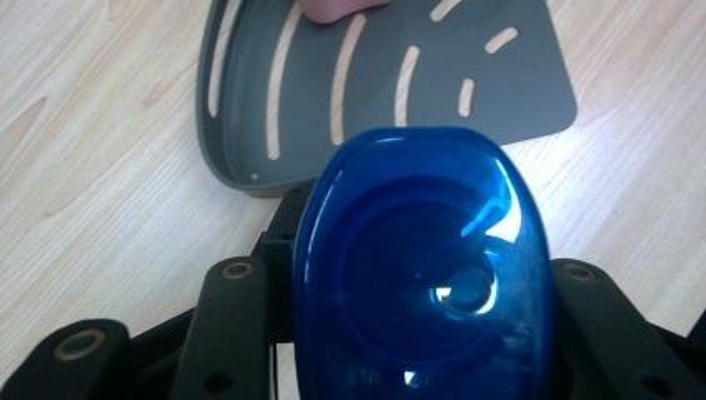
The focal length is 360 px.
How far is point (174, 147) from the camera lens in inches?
8.80

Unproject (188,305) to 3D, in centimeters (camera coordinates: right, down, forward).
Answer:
(-9.8, 6.4, 21.6)

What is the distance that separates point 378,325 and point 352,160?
3.2 centimetres

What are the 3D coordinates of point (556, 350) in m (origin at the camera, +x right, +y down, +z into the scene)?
(0.038, 0.028, 0.066)

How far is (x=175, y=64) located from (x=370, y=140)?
0.21 m

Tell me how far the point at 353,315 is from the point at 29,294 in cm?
24.6

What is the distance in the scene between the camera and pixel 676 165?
0.22 meters

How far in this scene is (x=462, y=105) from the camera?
0.735ft

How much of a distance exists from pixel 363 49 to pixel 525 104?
10.7 cm

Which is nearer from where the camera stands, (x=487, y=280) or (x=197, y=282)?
(x=487, y=280)

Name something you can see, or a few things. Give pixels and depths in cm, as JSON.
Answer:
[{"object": "cap", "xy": [420, 267], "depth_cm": 6.9}]

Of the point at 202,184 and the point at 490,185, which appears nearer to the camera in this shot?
the point at 490,185

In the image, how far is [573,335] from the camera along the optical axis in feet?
0.20

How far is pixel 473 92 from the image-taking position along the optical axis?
225 millimetres

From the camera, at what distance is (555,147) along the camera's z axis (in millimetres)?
225

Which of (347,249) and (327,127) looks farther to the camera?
(327,127)

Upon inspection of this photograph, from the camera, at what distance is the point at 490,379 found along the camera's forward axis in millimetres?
64

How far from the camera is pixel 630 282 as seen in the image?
0.22 metres
